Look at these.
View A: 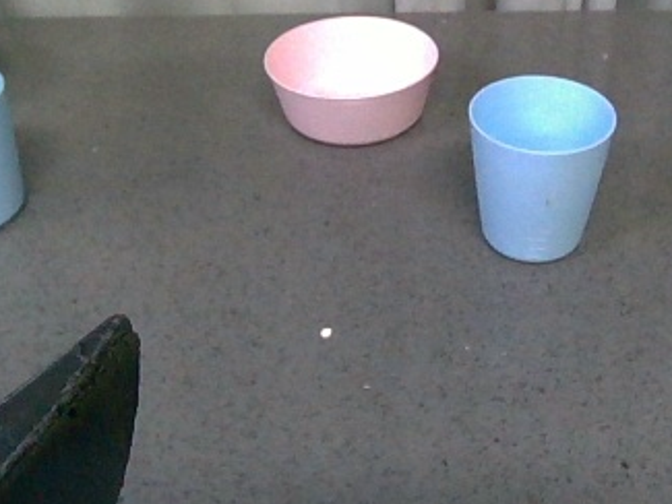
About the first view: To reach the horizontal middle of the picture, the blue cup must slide left.
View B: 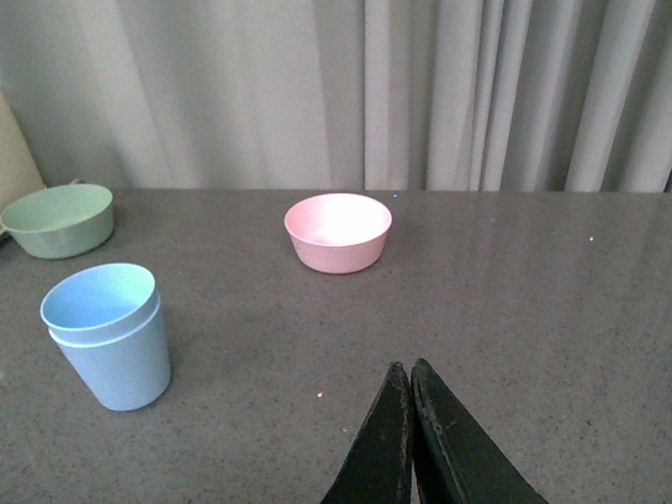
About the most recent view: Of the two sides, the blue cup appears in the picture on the left.
